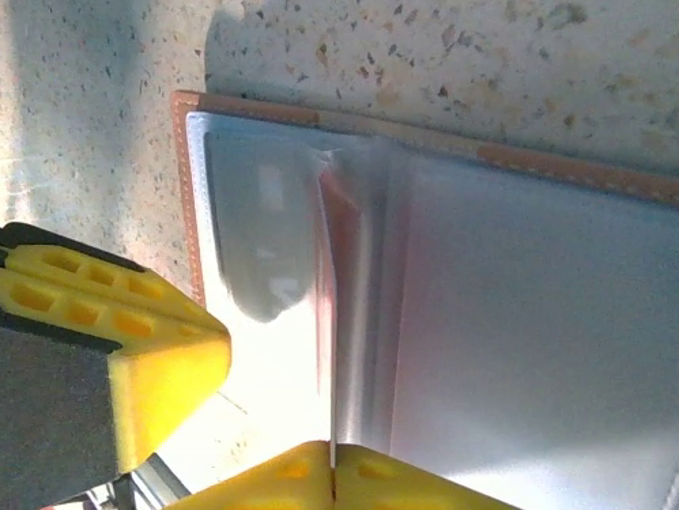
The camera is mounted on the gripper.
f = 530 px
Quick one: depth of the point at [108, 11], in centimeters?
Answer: about 18 cm
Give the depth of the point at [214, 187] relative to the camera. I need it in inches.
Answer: about 6 in
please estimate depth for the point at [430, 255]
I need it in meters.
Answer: about 0.11 m
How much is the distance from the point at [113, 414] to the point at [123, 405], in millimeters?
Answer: about 3 mm
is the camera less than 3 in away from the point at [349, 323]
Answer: nope
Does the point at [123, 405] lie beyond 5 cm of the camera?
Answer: yep
